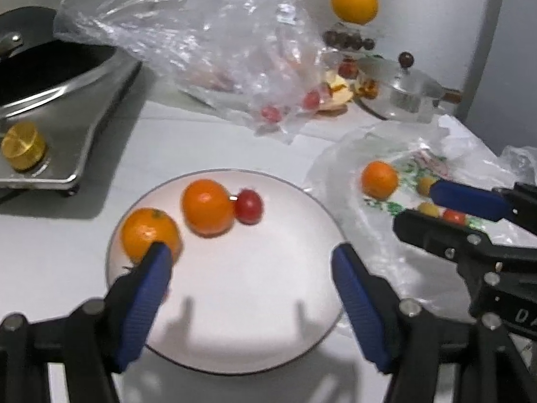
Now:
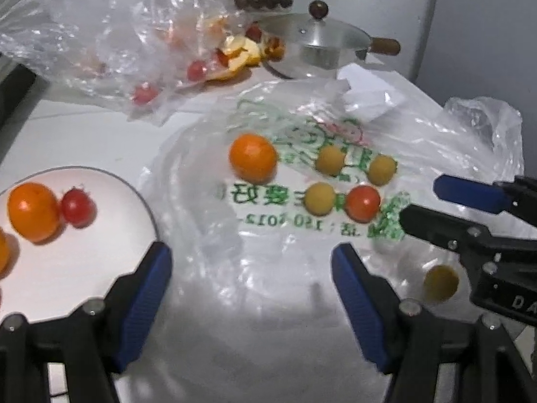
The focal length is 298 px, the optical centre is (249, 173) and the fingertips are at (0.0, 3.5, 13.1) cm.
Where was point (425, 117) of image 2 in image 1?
[490, 159]
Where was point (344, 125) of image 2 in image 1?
[437, 161]
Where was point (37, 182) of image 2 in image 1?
[210, 179]
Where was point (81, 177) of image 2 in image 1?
[250, 179]
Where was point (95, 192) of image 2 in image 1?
[266, 194]
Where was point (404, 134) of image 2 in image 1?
[474, 171]
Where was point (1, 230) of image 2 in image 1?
[173, 220]
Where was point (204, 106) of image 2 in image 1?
[321, 132]
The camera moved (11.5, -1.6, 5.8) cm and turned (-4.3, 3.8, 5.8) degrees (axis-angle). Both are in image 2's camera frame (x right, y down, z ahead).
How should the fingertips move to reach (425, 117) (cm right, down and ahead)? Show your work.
In image 1: (490, 159)
Lens distortion: too large to triangulate
Estimated depth ≈ 24.8 cm
Right of the camera ≈ 17.1 cm
Down from the camera ≈ -5.4 cm
Offset = (right, down, depth) - fingertips = (17.1, -5.4, 24.8) - (0.0, 3.5, 13.1) = (17.1, -8.9, 11.7) cm
Would the fingertips close on that exact spot? no
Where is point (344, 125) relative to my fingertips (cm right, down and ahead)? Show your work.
In image 1: (437, 161)
Lens distortion: too large to triangulate
Estimated depth ≈ 26.2 cm
Right of the camera ≈ 8.8 cm
Down from the camera ≈ -4.4 cm
Offset = (right, down, depth) - fingertips = (8.8, -4.4, 26.2) - (0.0, 3.5, 13.1) = (8.8, -7.9, 13.1) cm
Would the fingertips close on that exact spot? no
